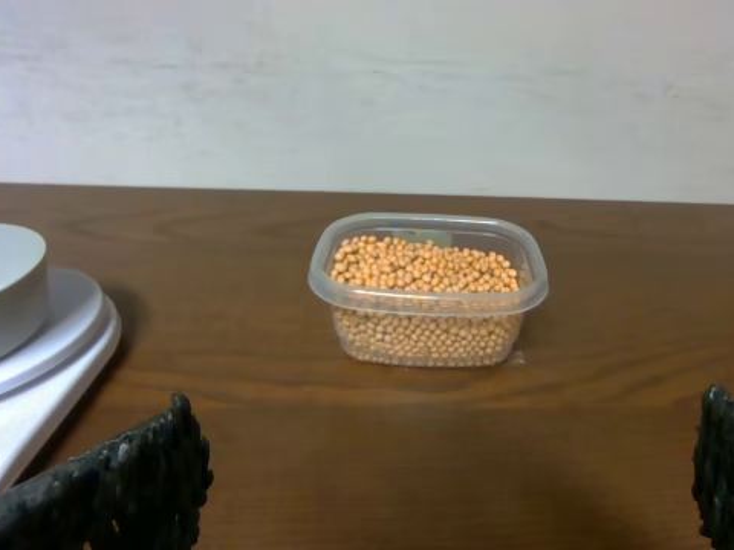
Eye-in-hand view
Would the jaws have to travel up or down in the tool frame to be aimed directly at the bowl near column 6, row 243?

For pointing at the bowl near column 6, row 243, the required vertical shift in the gripper's frame is down.

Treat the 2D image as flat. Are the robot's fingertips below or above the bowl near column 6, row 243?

The robot's fingertips appear below the bowl near column 6, row 243 in the 2D image.

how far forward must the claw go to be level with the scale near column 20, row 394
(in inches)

5.9 inches ahead.

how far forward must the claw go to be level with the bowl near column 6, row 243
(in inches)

8.9 inches ahead.

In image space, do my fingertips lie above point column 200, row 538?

Yes.

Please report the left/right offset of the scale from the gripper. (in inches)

Something like 9.4 inches left.

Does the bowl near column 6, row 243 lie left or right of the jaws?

The bowl near column 6, row 243? left.

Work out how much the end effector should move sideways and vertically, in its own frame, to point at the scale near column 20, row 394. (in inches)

It's 9.4 inches left and 4.2 inches down in the gripper's frame.

